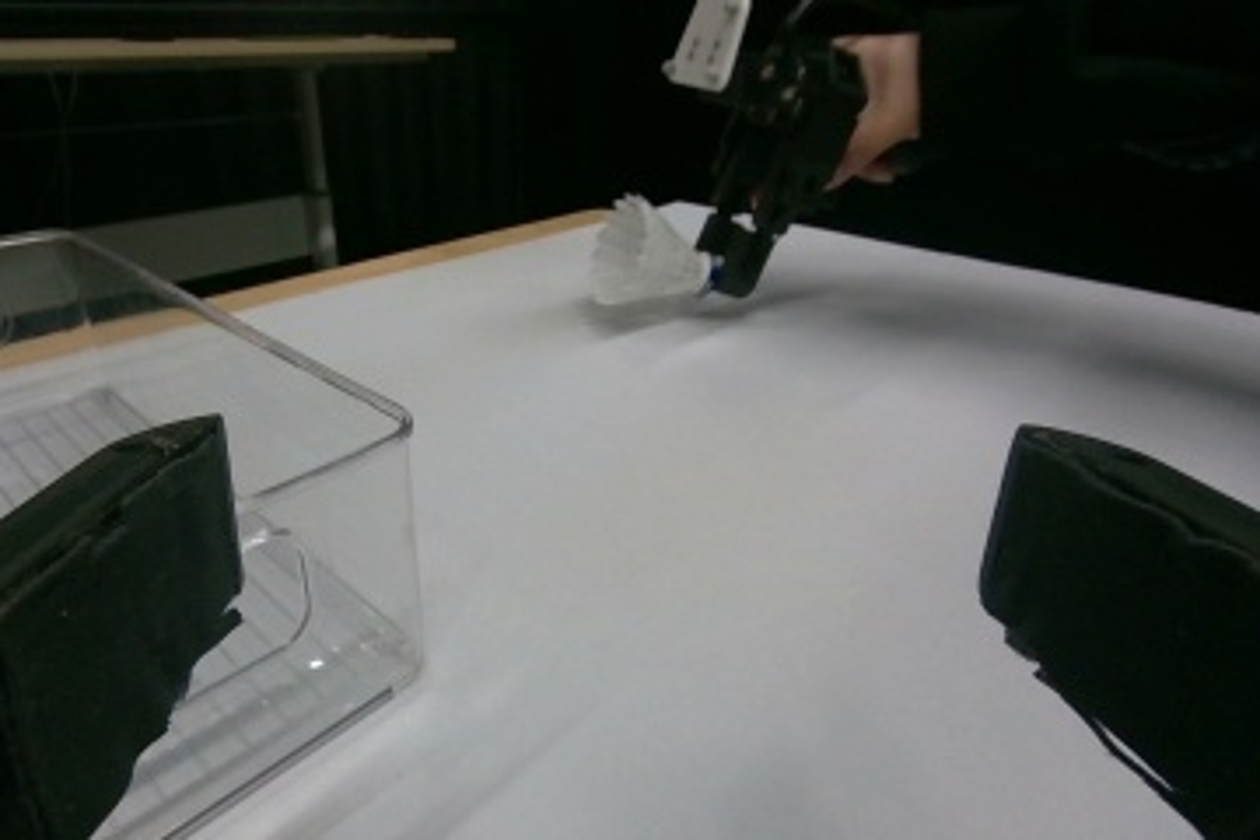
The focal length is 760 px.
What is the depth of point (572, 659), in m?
0.217
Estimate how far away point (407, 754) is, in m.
0.188
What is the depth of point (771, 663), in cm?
21.7
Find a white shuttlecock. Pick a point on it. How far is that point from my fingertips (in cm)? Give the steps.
Where the fingertips would meet: pixel (603, 471), depth ~ 11.4 cm
White shuttlecock: pixel (649, 267), depth ~ 44.0 cm
Ahead = object depth - fingertip depth = 44.0 - 11.4 = 32.6 cm
Right of the fingertips ~ 5.4 cm
Down from the fingertips ~ -9.6 cm
Straight-line distance = sqrt(ahead**2 + right**2 + down**2) = sqrt(32.6**2 + 5.4**2 + (-9.6)**2) = 34.4 cm
